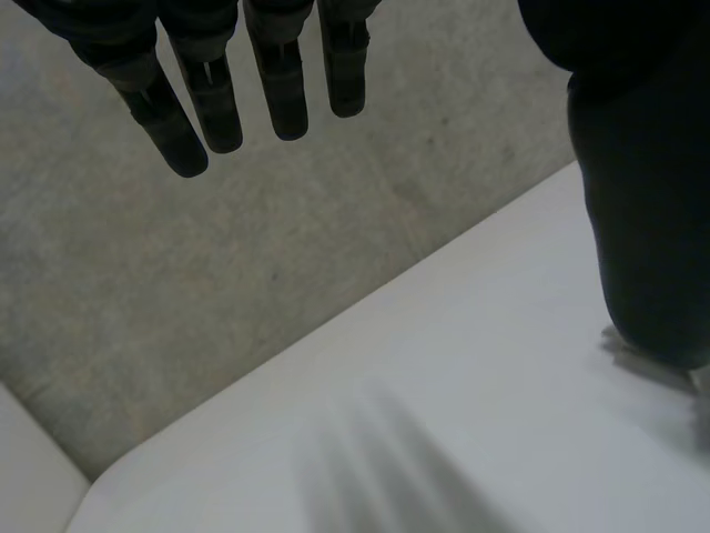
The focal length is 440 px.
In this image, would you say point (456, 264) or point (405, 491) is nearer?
point (405, 491)

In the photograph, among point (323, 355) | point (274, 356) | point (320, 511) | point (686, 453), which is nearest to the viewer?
point (686, 453)

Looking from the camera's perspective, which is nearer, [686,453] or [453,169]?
[686,453]

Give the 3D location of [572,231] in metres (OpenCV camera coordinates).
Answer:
(0.245, -0.044, 0.489)

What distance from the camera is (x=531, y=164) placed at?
2.360 feet

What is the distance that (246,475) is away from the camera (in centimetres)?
37.9

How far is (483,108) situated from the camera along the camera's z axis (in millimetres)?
684

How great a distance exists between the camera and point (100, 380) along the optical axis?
580 mm

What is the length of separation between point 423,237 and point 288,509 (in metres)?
0.460

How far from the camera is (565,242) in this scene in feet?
1.552

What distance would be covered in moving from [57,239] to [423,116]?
0.531 metres

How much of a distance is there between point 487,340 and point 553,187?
40.1cm

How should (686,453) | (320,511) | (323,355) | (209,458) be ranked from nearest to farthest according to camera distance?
(686,453), (320,511), (209,458), (323,355)

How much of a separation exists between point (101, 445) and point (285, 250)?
1.202 feet

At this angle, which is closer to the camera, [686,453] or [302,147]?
[686,453]

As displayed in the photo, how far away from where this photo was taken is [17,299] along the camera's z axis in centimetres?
54.4

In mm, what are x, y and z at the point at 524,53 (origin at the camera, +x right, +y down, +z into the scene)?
(269, -346, 692)

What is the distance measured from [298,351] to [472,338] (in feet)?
0.922

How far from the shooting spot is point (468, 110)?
2.224 ft

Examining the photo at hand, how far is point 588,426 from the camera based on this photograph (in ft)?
0.786

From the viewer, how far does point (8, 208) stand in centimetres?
53.0

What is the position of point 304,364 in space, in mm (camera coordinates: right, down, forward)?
(-64, 118, 545)

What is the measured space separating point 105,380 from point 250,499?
1.140 ft
